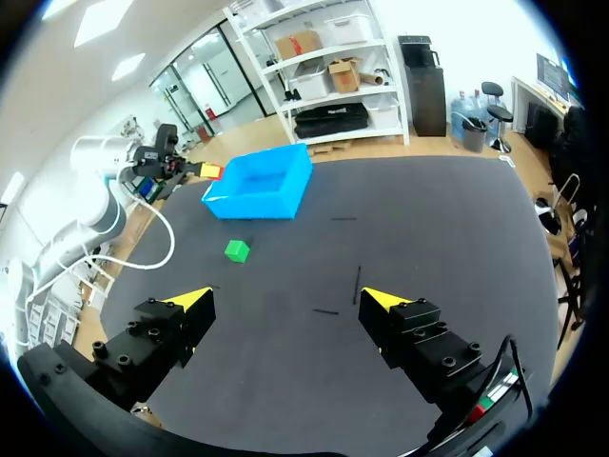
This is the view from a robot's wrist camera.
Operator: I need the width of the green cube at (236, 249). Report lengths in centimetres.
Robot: 4.6
